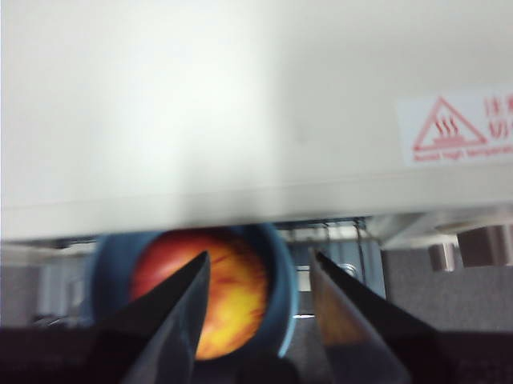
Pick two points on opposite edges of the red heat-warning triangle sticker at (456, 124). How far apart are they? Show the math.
Physical size ≈ 2.2 cm
Edge pixels: (454, 92), (459, 162)
Apparent size = √((459 − 454)² + (162 − 92)²) = 70 px
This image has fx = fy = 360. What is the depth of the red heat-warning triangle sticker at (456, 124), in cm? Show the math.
Distance = focal length × physical size / apparent size = 360 × 2.2 / 70 = 11.3 cm
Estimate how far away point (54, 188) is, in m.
0.138
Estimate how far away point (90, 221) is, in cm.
13.3
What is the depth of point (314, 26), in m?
0.125
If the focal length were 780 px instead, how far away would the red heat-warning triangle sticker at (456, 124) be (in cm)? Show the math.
Distance = focal length × physical size / apparent size = 780 × 2.2 / 70 = 24.5 cm
